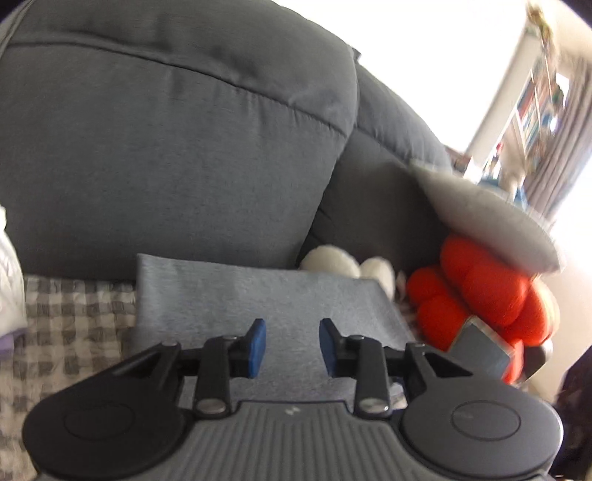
From where the camera stands, is the orange plush at column 481, row 289 or the checked blanket at column 70, row 326 closer? Use a full sentence.
Depth-wise, of the orange plush at column 481, row 289 and the checked blanket at column 70, row 326, the nearer is the checked blanket.
Estimate how far from the lens the grey garment at column 237, row 296 is. Use a full sentence.
The image puts the grey garment at column 237, row 296 at a depth of 8.0 in.
What's the distance from my viewpoint to the spot at column 315, row 246? Use a full sentence.
The distance between the lens and the spot at column 315, row 246 is 19.1 in.
In this picture, how far from the camera is the spot at column 313, row 286? Use a full sentence.
Along the camera's viewing axis, the spot at column 313, row 286 is 10.1 in out.
